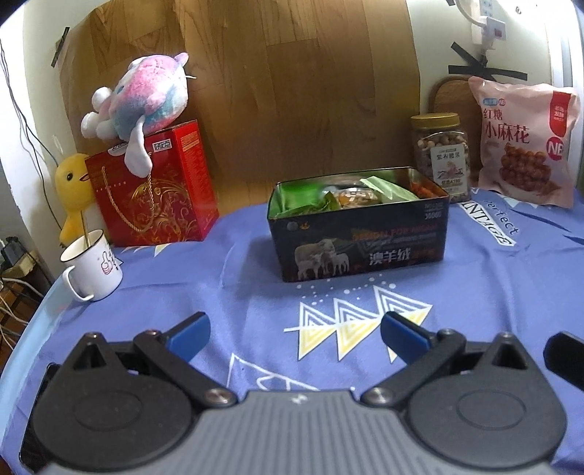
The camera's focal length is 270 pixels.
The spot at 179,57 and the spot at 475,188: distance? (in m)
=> The real-world distance between the spot at 179,57 and the spot at 475,188 is approximately 0.580 m.
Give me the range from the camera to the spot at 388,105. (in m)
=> The camera sees the spot at 388,105 at a depth of 0.412 m.
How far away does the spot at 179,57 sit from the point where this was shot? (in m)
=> The camera is separated from the spot at 179,57 by 0.331 m.
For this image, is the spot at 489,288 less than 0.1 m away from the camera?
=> No.
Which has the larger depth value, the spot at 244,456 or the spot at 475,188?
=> In this photo, of the spot at 244,456 and the spot at 475,188, the more distant one is the spot at 475,188.
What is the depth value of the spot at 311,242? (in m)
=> The spot at 311,242 is at a depth of 0.278 m.
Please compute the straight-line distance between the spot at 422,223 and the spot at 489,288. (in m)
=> A string stretched from the spot at 422,223 to the spot at 489,288 would measure 0.104 m.
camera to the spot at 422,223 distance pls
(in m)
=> The picture puts the spot at 422,223 at a depth of 0.267 m.
